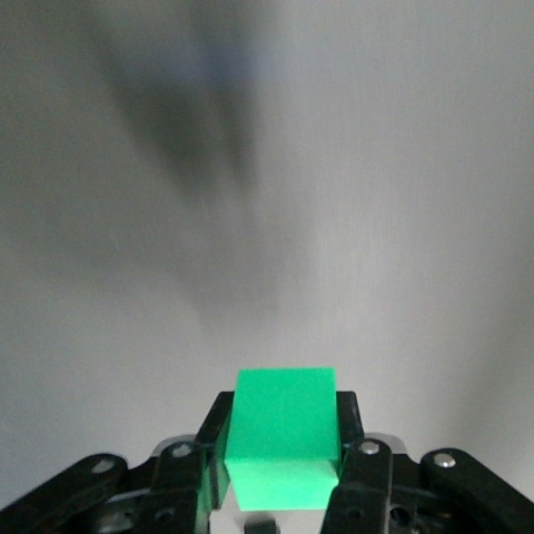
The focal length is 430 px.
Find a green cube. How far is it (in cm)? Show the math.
Location: (284, 439)
Edges: (277, 369), (280, 510)
Apparent span = sqrt((280 - 277)**2 + (510 - 369)**2) = 141 px
True span ~ 4.6 cm
Distance = focal length * true span / apparent span = 430 * 4.6 / 141 = 14.0 cm
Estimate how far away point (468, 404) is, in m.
0.36
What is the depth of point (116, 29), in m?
0.15
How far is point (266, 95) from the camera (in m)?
0.17
